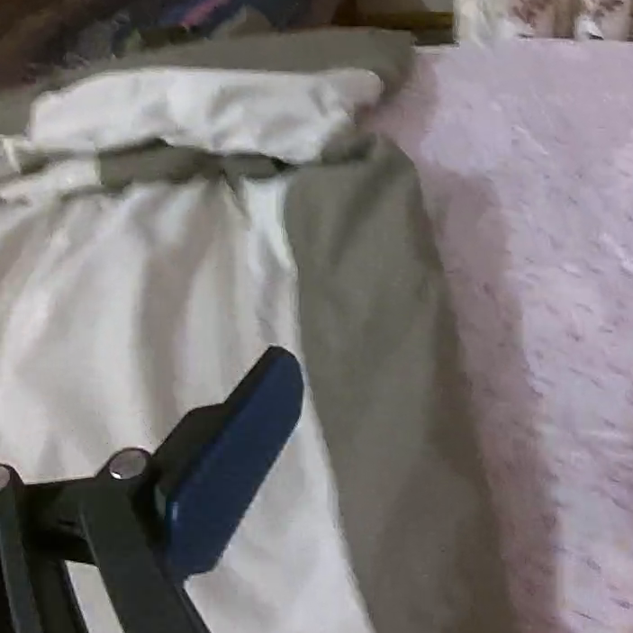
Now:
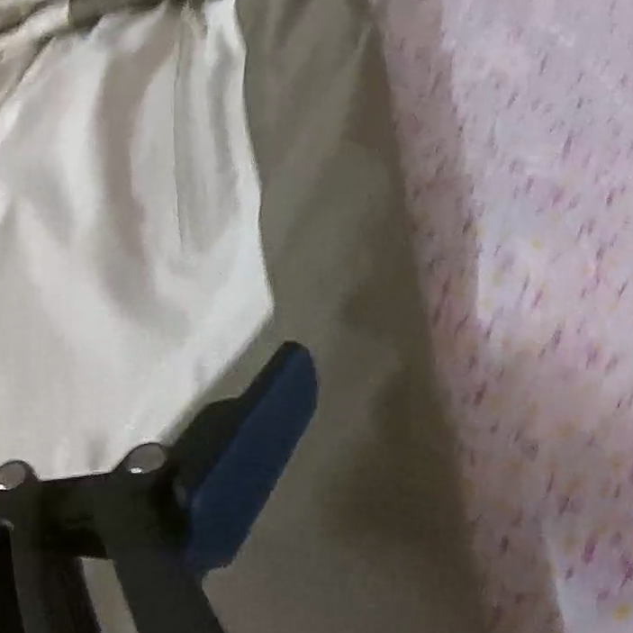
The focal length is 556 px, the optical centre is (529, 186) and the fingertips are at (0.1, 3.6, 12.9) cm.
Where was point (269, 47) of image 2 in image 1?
[324, 267]
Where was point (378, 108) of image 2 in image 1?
[448, 363]
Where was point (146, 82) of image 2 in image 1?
[187, 292]
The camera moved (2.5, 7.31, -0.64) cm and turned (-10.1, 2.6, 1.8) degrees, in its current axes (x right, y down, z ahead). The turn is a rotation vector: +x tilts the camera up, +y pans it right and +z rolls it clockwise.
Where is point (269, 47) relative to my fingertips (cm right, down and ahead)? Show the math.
Match in image 1: (324, 267)
Lens distortion: too large to triangulate
Depth ≈ 25.5 cm
Right of the camera ≈ -13.2 cm
Down from the camera ≈ -7.1 cm
Offset = (right, down, depth) - fingertips = (-13.2, -7.1, 25.5) - (0.1, 3.6, 12.9) = (-13.3, -10.7, 12.6) cm
Between the fingers? no
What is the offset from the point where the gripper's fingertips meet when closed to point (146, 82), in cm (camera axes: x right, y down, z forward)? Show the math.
Match in image 1: (187, 292)
Lens distortion: too large to triangulate
Depth ≈ 24.9 cm
Right of the camera ≈ -21.1 cm
Down from the camera ≈ -5.7 cm
Offset = (right, down, depth) - fingertips = (-21.1, -5.7, 24.9) - (0.1, 3.6, 12.9) = (-21.2, -9.3, 12.0) cm
Between the fingers? no
